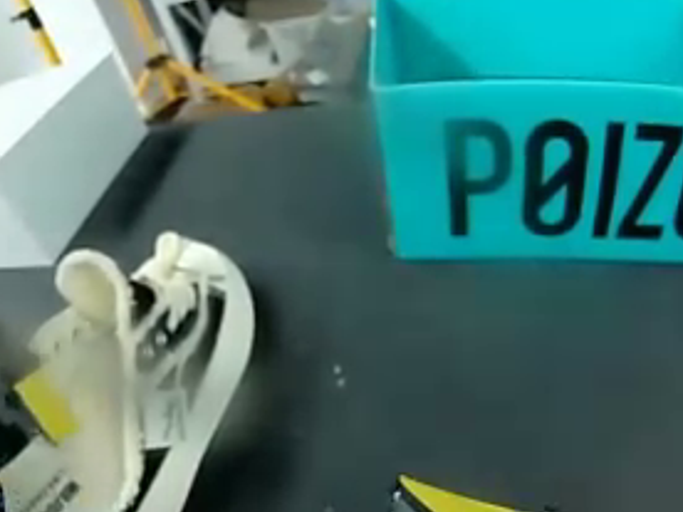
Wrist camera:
Query: i need the depth for the point at x=238, y=256
Roughly is fine.
Result: 19 inches.
Query: Along the viewing direction, how far away is the point at x=434, y=169? Roughly is fine.
Result: 15 inches.
Query: How far apart are the point at x=169, y=251 and the point at x=434, y=169 in real space, point to point? Roughly is fine.
Result: 8 inches.
Query: Please estimate how far the point at x=238, y=256 lies from the point at x=226, y=154. Roughly is fine.
Result: 8 inches.
Query: is the point at x=293, y=419 further away than 7 inches from cam
Result: Yes.
Query: How far away from the viewer does the point at x=320, y=63 sit? Roughly is fine.
Result: 74 inches.
Query: Which of these is closer to the viewer: the point at x=226, y=154 or the point at x=476, y=176?
Result: The point at x=476, y=176.
